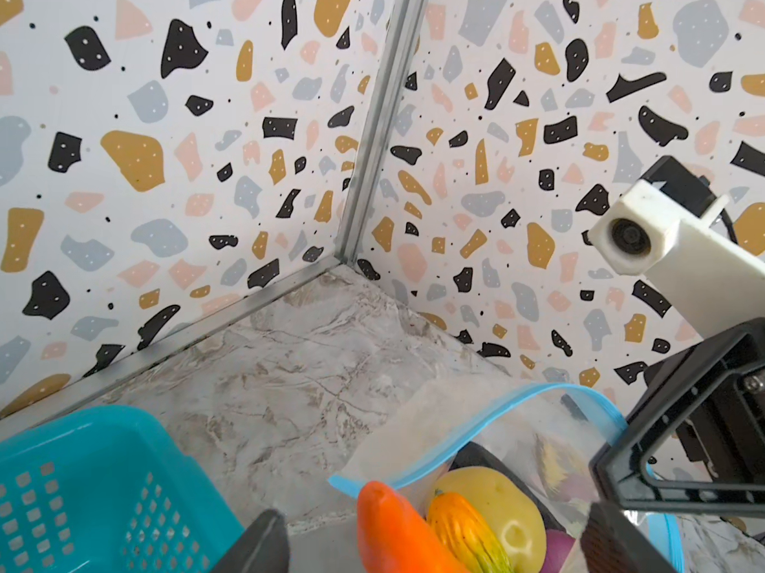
1. Are my fingertips within 700 millimeters of the onion near [556, 550]? Return a boolean.
true
2. Please state the horizontal and vertical adjustment that aligns the gripper's axis with the corn near [469, 539]. (Unit: mm) Digits only. Use signs: + is right and down.
(+24, +168)
3. Is the corn near [469, 539] still farther away than 60 millimeters along the line the tool tip is pointing? Return a boolean.
true
